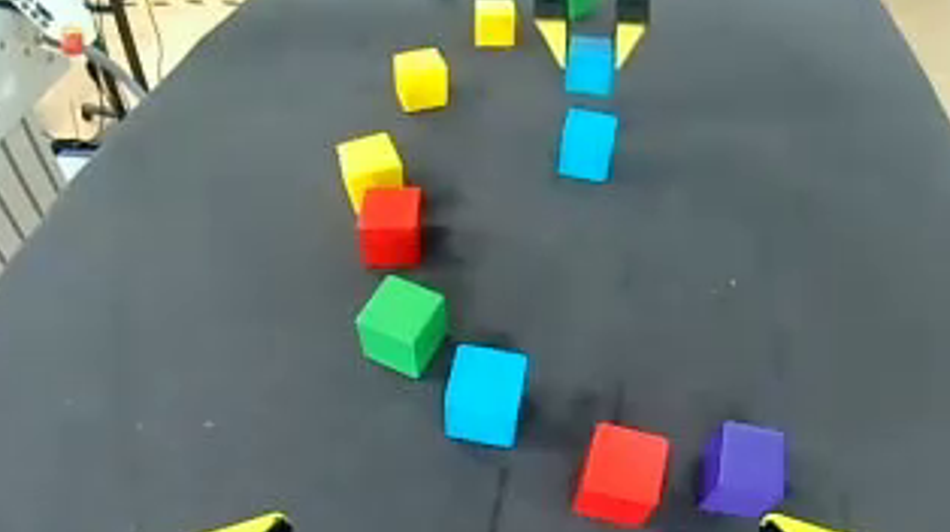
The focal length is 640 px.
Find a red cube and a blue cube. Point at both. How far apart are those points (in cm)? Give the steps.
Red cube: at (627, 467), depth ≈ 24.0 cm
Blue cube: at (485, 376), depth ≈ 25.9 cm
Gap in the image plane ≈ 6.5 cm
Depth gap = 25.9 - 24.0 = 1.9 cm
Straight-line distance = √(gap in the image plane² + depth gap²) = √(6.5² + 1.9²) = 6.8 cm
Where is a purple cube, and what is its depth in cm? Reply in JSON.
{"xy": [742, 482], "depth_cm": 24.0}
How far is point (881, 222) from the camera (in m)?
0.384
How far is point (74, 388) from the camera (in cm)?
26.4
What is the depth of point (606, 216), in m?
0.364
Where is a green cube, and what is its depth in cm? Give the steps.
Location: (403, 321)
Edges: (382, 365), (420, 289)
Size in pixels = √((420 - 382)² + (365 - 289)²) = 85 px
True size ≈ 3.9 cm
Distance = focal length · true size / size in pixels = 640 · 3.9 / 85 = 29.4 cm
